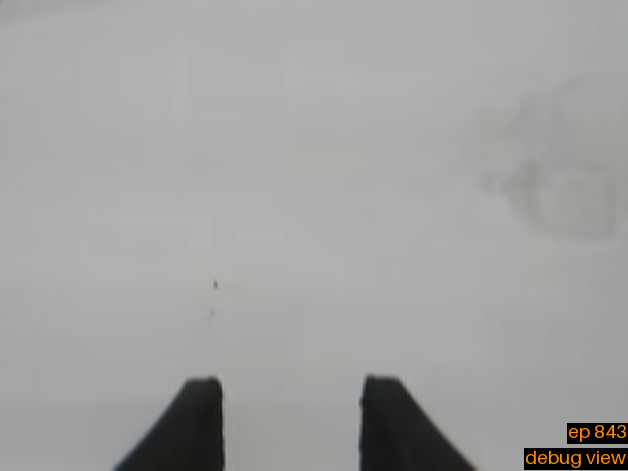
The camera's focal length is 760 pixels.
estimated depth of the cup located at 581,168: 491 millimetres
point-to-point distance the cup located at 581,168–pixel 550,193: 31 millimetres
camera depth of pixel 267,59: 563 millimetres
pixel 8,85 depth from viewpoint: 546 millimetres
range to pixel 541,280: 437 millimetres
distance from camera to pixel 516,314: 423 millimetres
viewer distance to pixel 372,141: 509 millimetres
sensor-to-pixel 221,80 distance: 549 millimetres
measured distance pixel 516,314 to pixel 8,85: 383 millimetres
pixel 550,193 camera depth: 478 millimetres
